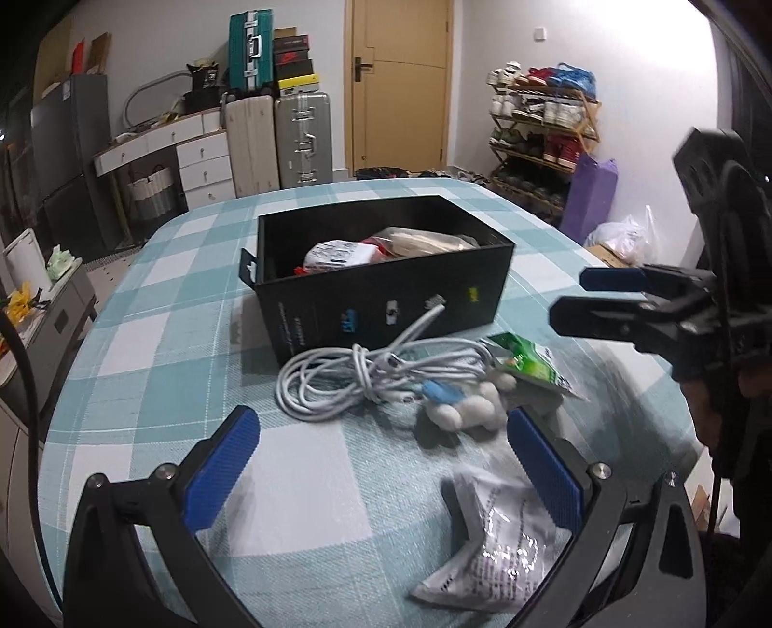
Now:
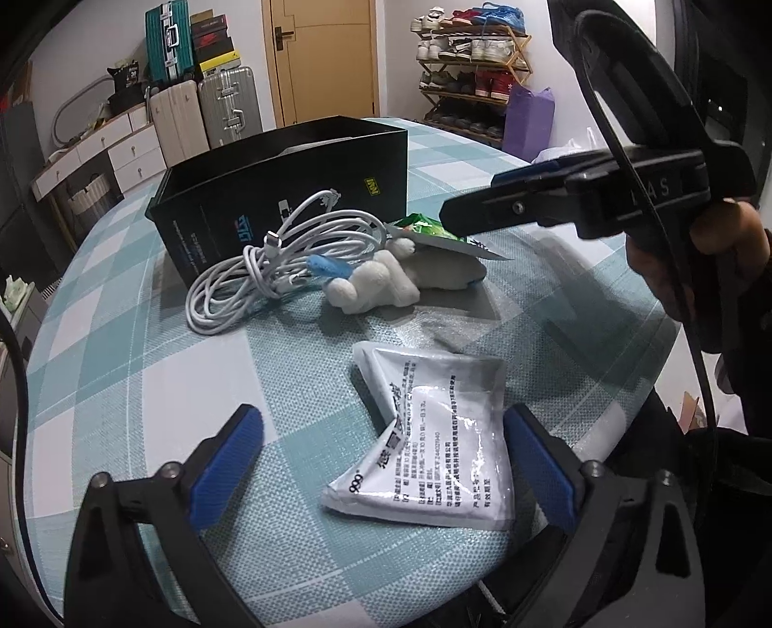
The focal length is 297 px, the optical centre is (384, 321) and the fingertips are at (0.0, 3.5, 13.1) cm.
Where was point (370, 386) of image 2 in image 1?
[462, 505]
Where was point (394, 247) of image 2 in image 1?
[498, 380]
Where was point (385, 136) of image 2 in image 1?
[496, 250]
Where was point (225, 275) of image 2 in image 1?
[325, 366]
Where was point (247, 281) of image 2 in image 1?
[354, 384]
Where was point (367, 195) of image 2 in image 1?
[467, 302]
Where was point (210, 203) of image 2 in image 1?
[319, 291]
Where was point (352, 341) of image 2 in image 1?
[445, 456]
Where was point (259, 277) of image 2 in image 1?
[368, 384]
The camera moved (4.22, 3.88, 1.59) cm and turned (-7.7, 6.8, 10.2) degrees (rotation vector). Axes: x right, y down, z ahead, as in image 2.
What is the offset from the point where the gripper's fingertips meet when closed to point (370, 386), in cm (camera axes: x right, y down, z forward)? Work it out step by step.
Same point in image 1: (462, 505)
Lens distortion: too large to triangulate
Depth by eye: about 11.9 cm
Right of the camera = (x - centre x) * depth / focal length = (370 - 384) * 11.9 / 297 = -0.6 cm
Down from the camera = (y - centre y) * depth / focal length = (386 - 321) * 11.9 / 297 = 2.6 cm
From the fingertips = (right, down, depth) - fingertips = (-0.6, 2.6, 11.9) - (0.0, 3.5, 13.1) = (-0.6, -0.9, -1.2) cm
Between the fingers? maybe
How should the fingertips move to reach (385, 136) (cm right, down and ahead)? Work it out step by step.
Same point in image 1: (496, 250)
Lens distortion: too large to triangulate
Depth by eye: about 17.4 cm
Right of the camera: about 0.1 cm
Down from the camera: about -12.6 cm
From the fingertips = (right, down, depth) - fingertips = (0.1, -12.6, 17.4) - (0.0, 3.5, 13.1) = (0.1, -16.1, 4.3) cm
Between the fingers? no
